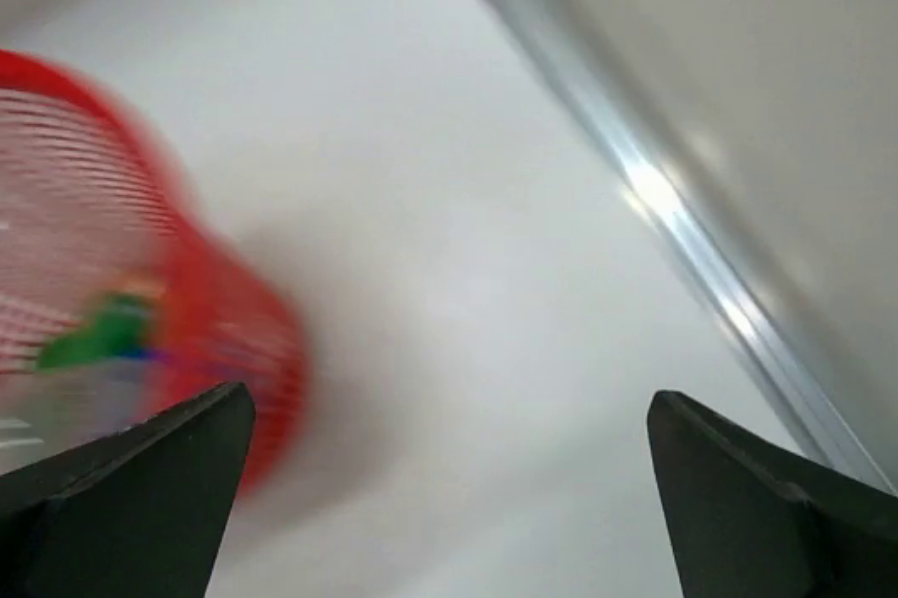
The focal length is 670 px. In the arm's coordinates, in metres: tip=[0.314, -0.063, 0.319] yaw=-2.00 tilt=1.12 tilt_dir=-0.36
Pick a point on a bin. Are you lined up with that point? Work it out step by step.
Bin: pixel (188, 304)
Going straight down, the gripper lands at: (537, 457)
Error right in the image: about -0.124 m
Error up in the image: about 0.052 m
Image right, in the arm's axes = (cos(yaw), sin(yaw)) = (cos(-2.00), sin(-2.00)) = (-0.416, -0.909)
Image up, in the arm's axes = (-sin(yaw), cos(yaw)) = (0.909, -0.416)
Move = error right * image right + error up * image up = -0.124 * (-0.416, -0.909) + 0.052 * (0.909, -0.416) = (0.099, 0.091) m
Target = tip + move = (0.314, -0.063) + (0.099, 0.091) = (0.413, 0.028) m
Length of the move = sqrt(0.099^2 + 0.091^2) = 0.134 m
Lined up (within 0.02 m)? 0.134 >= 0.02, so no
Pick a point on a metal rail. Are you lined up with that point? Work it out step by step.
Metal rail: pixel (697, 236)
Going straight down, the gripper lands at: (537, 457)
Error right in the image: about 0.111 m
Error up in the image: about 0.145 m
Image right, in the arm's axes = (cos(yaw), sin(yaw)) = (cos(-2.00), sin(-2.00)) = (-0.416, -0.909)
Image up, in the arm's axes = (-sin(yaw), cos(yaw)) = (0.909, -0.416)
Move = error right * image right + error up * image up = 0.111 * (-0.416, -0.909) + 0.145 * (0.909, -0.416) = (0.086, -0.161) m
Target = tip + move = (0.314, -0.063) + (0.086, -0.161) = (0.400, -0.224) m
Length of the move = sqrt(0.086^2 + (-0.161)^2) = 0.183 m
Lined up (within 0.02 m)? 0.183 >= 0.02, so no
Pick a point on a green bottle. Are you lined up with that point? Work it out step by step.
Green bottle: pixel (104, 329)
Going straight down, the gripper lands at: (537, 457)
Error right in the image: about -0.267 m
Error up in the image: about 0.077 m
Image right, in the arm's axes = (cos(yaw), sin(yaw)) = (cos(-2.00), sin(-2.00)) = (-0.416, -0.909)
Image up, in the arm's axes = (-sin(yaw), cos(yaw)) = (0.909, -0.416)
Move = error right * image right + error up * image up = -0.267 * (-0.416, -0.909) + 0.077 * (0.909, -0.416) = (0.181, 0.211) m
Target = tip + move = (0.314, -0.063) + (0.181, 0.211) = (0.495, 0.148) m
Length of the move = sqrt(0.181^2 + 0.211^2) = 0.278 m
Lined up (within 0.02 m)? 0.278 >= 0.02, so no
